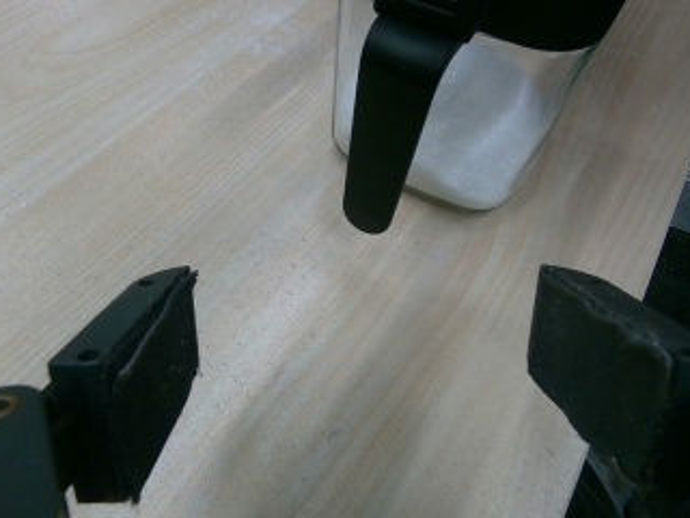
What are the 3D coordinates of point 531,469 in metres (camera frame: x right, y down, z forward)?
(0.051, 0.057, 0.128)

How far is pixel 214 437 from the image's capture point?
12.6cm

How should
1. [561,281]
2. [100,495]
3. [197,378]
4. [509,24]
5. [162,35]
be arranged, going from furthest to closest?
[162,35]
[197,378]
[509,24]
[561,281]
[100,495]

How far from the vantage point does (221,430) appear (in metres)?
0.127

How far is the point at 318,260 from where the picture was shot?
0.159 m

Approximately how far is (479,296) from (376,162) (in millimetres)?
62

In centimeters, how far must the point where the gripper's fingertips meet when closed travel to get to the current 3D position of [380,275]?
4.4

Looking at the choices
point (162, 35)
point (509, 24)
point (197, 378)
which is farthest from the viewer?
point (162, 35)

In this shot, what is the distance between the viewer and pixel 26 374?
0.429 ft

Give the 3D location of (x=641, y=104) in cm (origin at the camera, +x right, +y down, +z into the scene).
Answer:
(13.3, -7.0, 21.5)

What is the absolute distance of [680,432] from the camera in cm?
6.5

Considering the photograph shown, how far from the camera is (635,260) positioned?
0.168 meters

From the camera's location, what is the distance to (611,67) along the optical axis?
0.228 m

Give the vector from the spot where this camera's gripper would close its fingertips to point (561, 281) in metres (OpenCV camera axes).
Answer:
(0.034, -0.003, -0.027)

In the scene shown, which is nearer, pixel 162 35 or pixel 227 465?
pixel 227 465

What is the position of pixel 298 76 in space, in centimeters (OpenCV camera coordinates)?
(-2.1, -8.2, 20.9)

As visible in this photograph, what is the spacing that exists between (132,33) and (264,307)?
0.527 ft

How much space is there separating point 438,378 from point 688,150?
15.4 centimetres

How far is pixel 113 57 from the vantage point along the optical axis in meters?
0.208

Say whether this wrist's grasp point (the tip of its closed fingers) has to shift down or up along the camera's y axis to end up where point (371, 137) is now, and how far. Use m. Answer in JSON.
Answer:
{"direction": "up", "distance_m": 0.038}

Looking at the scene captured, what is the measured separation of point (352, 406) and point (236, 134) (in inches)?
4.56

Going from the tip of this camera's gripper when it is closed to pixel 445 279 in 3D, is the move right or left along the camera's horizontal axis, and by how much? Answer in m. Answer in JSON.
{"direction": "right", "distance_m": 0.028}

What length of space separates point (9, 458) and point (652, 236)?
0.196m

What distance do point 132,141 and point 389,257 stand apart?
0.111 metres

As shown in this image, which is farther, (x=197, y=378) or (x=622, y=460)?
(x=197, y=378)

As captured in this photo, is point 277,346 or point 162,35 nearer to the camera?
point 277,346

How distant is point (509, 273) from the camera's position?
0.529ft
